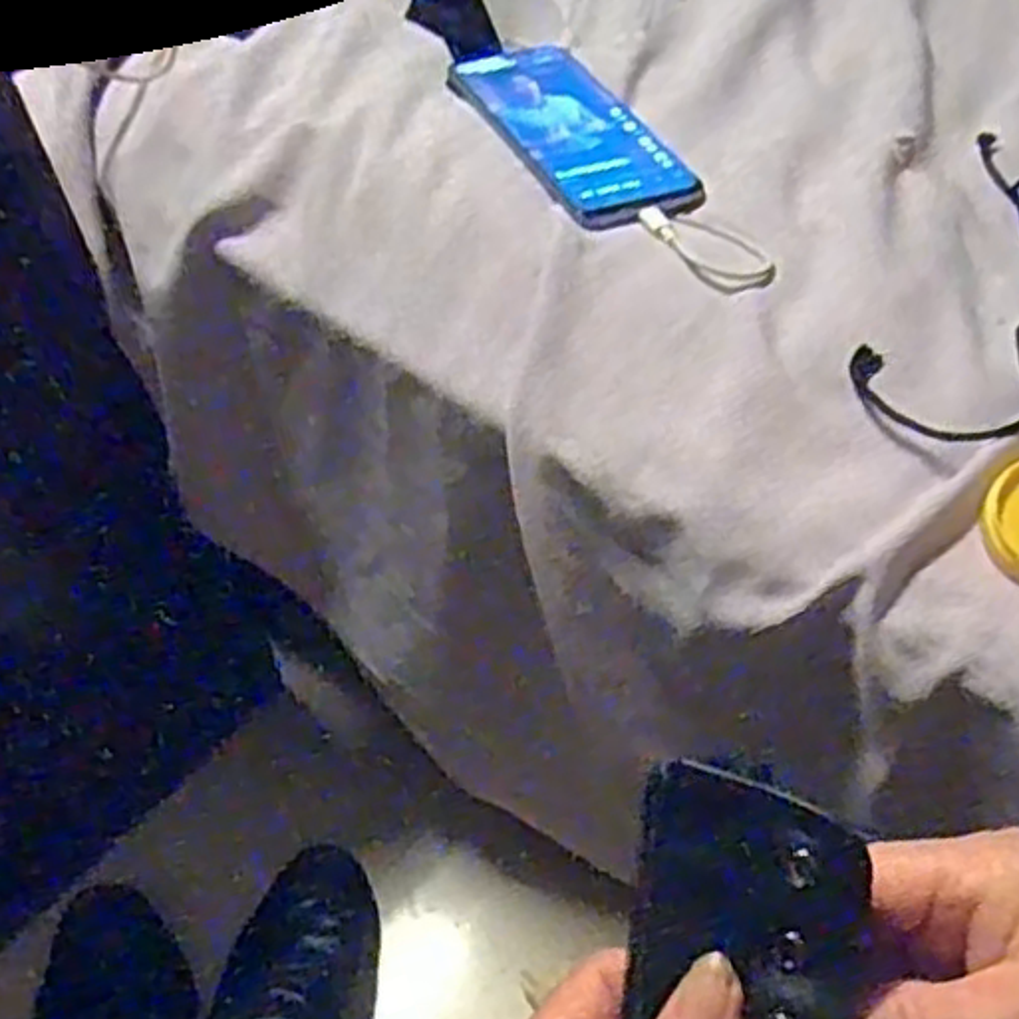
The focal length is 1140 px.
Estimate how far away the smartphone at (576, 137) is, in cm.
59.3
